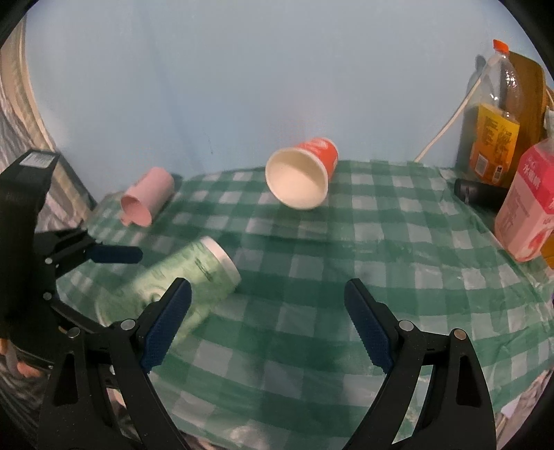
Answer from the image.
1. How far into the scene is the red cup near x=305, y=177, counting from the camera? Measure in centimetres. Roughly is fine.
32 cm
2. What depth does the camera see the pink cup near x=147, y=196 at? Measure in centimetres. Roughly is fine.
31 cm
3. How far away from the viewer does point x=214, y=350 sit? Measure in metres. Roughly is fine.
0.17 m
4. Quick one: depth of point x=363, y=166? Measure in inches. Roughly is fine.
13 in
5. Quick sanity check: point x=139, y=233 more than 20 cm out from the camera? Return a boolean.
true
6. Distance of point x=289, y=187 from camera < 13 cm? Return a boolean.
false
